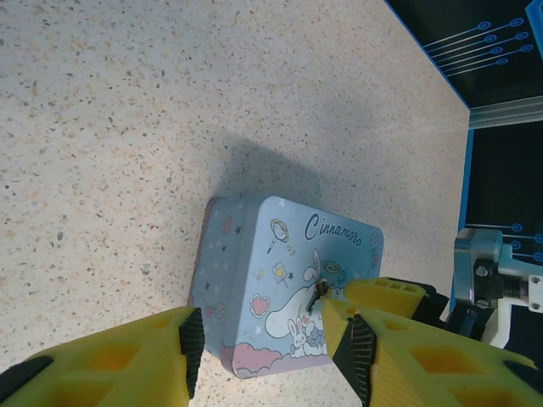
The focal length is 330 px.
The distance between the camera and the spot at [298, 359] comes out to 259 mm.
The distance between the camera and the spot at [364, 54] comes out to 448 mm.
The distance between the camera and the spot at [36, 338] comes out to 206 mm.
The distance between the camera and the spot at [422, 195] comes out to 576 mm.
The distance between the camera and the spot at [137, 155] comes out to 247 mm.
The distance between the camera and the spot at [96, 262] comes out to 229 mm.
